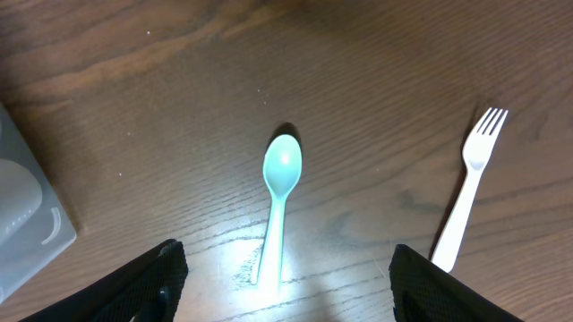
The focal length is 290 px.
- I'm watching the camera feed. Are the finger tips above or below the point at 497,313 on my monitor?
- above
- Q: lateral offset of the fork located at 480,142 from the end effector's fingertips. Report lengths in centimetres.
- 16.9 centimetres right
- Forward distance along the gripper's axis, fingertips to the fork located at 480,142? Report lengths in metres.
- ~0.163 metres
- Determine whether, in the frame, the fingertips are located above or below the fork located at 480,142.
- below
